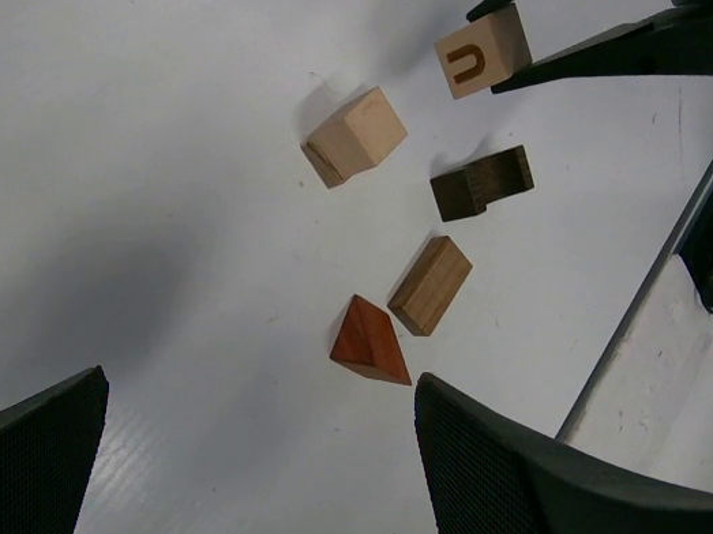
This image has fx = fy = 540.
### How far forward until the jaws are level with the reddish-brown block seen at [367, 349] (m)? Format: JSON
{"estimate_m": 0.087}

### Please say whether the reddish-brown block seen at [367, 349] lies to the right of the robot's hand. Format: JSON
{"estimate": true}

